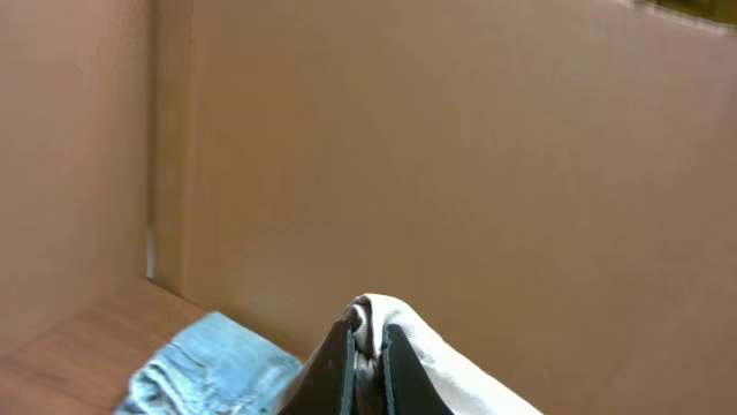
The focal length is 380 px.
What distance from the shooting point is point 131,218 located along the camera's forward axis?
2.395ft

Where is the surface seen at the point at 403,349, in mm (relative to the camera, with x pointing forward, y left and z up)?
(76, -7, -29)

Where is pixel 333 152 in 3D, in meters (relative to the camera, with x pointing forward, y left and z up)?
(0.583, 0.058, 0.086)

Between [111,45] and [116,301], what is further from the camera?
[116,301]

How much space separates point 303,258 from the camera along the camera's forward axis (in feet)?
2.236

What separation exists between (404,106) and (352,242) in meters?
0.244

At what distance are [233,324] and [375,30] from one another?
1.972 feet

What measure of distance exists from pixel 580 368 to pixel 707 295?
21.4 cm

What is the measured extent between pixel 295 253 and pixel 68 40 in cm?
44.7

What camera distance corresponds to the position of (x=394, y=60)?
503 mm

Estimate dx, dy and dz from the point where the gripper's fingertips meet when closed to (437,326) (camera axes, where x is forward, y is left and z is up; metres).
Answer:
(0.566, -0.118, -0.176)

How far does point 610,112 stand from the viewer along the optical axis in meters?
0.456

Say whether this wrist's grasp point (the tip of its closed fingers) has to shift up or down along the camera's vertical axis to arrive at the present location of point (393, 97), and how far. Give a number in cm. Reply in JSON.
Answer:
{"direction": "up", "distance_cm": 18.9}

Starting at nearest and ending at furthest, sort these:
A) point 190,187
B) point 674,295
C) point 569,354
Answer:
point 674,295
point 569,354
point 190,187

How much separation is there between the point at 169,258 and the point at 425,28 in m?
0.675

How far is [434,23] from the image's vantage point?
472 millimetres

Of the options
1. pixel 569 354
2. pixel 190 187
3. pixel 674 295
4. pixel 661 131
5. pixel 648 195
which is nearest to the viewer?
pixel 661 131

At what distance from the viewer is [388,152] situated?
557 mm

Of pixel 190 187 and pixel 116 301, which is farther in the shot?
pixel 116 301

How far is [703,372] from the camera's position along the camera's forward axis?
1.864 ft

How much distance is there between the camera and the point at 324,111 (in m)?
0.560

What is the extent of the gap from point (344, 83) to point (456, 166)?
199mm

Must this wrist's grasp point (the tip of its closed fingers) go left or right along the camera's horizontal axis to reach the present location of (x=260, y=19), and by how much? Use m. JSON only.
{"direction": "left", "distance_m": 0.156}

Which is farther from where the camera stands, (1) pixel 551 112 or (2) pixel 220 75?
(2) pixel 220 75

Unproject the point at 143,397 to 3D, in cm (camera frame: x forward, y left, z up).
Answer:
(55.0, 33.7, -28.0)

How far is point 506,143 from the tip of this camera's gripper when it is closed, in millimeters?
466

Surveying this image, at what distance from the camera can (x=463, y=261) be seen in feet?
1.957
